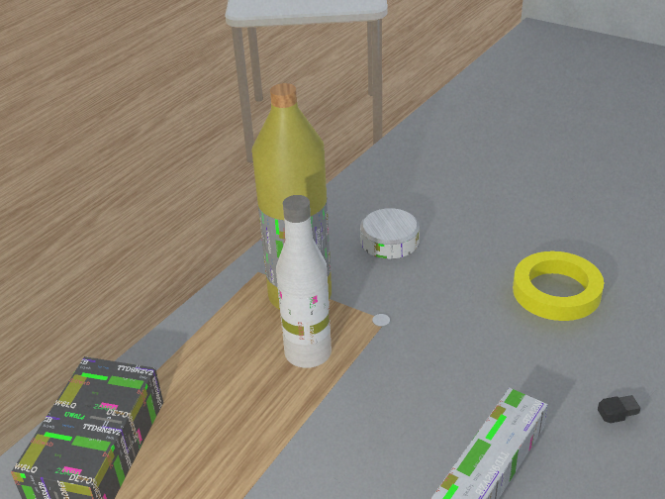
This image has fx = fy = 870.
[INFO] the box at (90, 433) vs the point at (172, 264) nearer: the box at (90, 433)
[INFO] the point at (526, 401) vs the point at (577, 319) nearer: the point at (526, 401)
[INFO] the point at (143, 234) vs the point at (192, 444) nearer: the point at (192, 444)
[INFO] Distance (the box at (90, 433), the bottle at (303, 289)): 28.5 cm
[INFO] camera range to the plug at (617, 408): 99.7 cm
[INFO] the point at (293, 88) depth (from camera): 100.8 cm
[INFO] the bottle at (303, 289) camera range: 100.7 cm
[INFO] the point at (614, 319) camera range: 113.6 cm
